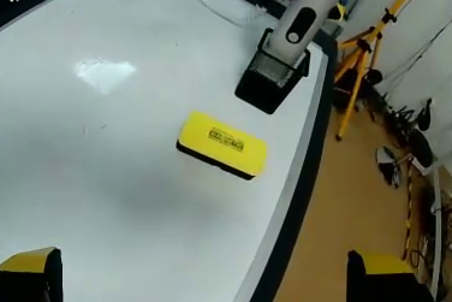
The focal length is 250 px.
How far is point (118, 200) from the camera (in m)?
0.26
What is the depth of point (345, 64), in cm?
157.9
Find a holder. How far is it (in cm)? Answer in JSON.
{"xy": [271, 80], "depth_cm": 34.9}
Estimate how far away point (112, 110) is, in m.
0.32
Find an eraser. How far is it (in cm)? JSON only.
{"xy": [222, 144], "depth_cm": 30.6}
